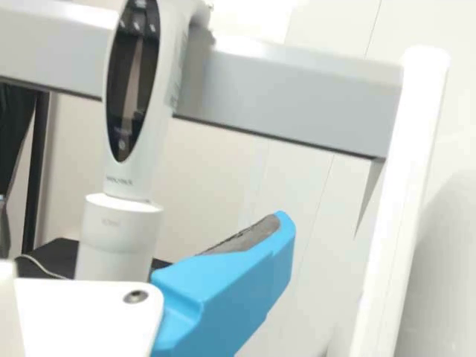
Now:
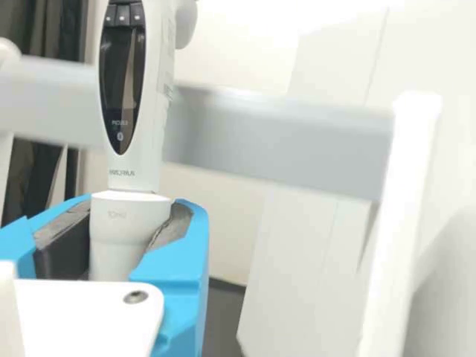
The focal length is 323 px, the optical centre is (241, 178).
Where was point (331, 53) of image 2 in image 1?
[325, 26]
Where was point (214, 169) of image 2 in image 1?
[212, 121]
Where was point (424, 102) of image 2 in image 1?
[433, 55]
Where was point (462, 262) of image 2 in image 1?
[458, 227]
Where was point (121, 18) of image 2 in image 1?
moved
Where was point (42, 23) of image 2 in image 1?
out of view
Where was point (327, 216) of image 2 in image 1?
[316, 190]
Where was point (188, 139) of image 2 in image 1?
[184, 87]
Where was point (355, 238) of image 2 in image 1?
[345, 210]
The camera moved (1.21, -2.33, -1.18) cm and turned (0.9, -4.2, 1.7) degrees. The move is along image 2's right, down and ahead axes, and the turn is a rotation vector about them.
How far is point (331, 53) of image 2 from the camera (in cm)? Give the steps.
Same point in image 1: (325, 26)
Lens distortion: small
Corrected for the turn = (325, 26) rotated by (-0.9, 4.2, -1.7) degrees = (345, 26)
Parallax in y = 26 - 53 = -27 px
Pixels from centre = 26 - 178 = -152 px
Depth = (focal length * move down - pixels from centre * move ahead) / parallax = (323 * (-2.33) - (-152) * (-1.18)) / (-27) = (-752.59 - 179.36) / (-27) = -931.95 / (-27) = 34.5 cm
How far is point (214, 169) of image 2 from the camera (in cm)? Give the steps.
Same point in image 1: (212, 121)
Lens distortion: small
Corrected for the turn = (212, 121) rotated by (-0.9, 4.2, -1.7) degrees = (234, 127)
Parallax in y = 127 - 169 = -42 px
Pixels from centre = 127 - 178 = -51 px
Depth = (focal length * move down - pixels from centre * move ahead) / parallax = (323 * (-2.33) - (-51) * (-1.18)) / (-42) = (-752.59 - 60.18) / (-42) = -812.77 / (-42) = 19.4 cm
